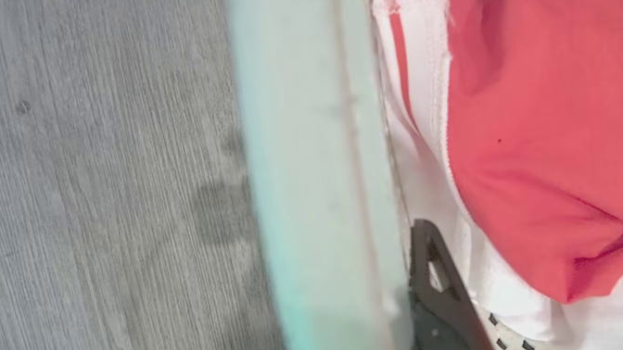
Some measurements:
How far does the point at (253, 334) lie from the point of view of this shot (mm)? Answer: Roughly 375mm.
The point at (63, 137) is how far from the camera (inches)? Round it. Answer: Roughly 15in.
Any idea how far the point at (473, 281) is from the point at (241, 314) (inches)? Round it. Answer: Roughly 10in.
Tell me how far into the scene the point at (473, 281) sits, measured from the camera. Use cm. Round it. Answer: Roughly 15cm.
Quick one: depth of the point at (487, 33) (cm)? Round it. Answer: Roughly 14cm.
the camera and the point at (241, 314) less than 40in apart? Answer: Yep.
